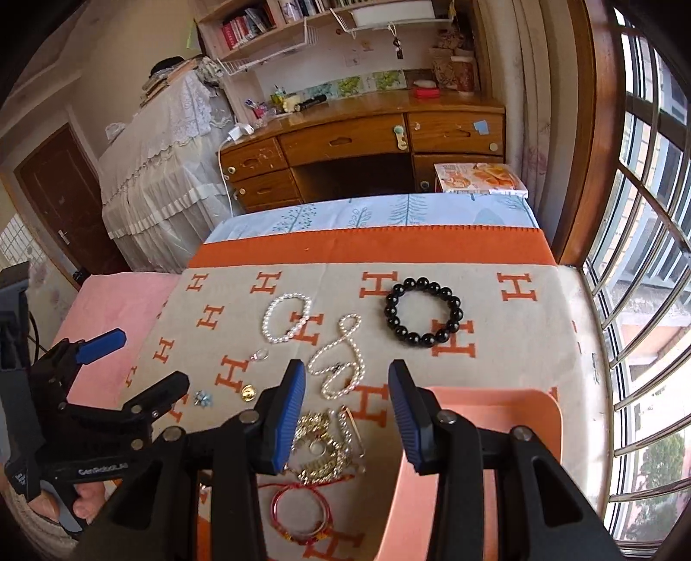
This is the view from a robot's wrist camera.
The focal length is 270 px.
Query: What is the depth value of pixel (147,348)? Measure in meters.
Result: 0.377 m.
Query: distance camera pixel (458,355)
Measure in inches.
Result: 9.7 in.
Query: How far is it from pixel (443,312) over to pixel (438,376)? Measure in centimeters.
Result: 7.6 cm.
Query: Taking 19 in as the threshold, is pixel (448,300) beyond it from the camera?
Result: No.
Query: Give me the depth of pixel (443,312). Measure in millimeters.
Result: 281 mm.
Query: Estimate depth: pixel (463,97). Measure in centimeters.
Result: 69.0 cm.
